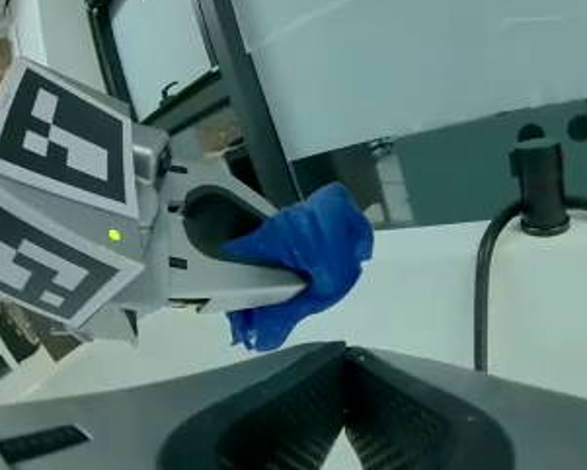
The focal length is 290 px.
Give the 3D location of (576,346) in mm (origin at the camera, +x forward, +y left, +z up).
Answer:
(191, -255, -115)

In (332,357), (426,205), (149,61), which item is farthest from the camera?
(149,61)

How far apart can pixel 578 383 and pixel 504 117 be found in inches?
24.63

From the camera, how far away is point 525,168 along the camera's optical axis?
19.7 centimetres

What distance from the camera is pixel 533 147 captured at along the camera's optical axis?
0.186 metres

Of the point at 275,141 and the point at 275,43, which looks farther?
the point at 275,141

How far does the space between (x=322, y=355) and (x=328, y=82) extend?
83.6cm

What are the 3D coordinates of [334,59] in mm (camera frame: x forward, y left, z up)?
(735, -100, 492)

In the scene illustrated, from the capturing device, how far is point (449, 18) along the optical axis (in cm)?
51.4

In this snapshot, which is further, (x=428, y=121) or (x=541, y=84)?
(x=428, y=121)

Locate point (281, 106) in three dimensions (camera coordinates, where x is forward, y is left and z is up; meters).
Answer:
(0.911, 0.049, 0.416)

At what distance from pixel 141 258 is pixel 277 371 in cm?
6.3

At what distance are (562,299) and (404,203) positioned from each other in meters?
0.683

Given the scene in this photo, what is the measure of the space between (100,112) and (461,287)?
0.301 metres

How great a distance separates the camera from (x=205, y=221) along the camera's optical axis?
210mm

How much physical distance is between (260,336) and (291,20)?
88.1 centimetres

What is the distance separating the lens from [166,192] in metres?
0.176

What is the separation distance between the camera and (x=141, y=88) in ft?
4.292

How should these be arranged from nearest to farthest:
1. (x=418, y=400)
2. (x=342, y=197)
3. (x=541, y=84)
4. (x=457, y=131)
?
(x=418, y=400), (x=342, y=197), (x=541, y=84), (x=457, y=131)

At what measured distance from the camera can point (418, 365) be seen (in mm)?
86

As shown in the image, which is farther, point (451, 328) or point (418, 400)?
point (451, 328)

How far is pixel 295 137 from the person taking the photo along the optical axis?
36.94 inches

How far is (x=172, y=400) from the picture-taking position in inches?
2.86
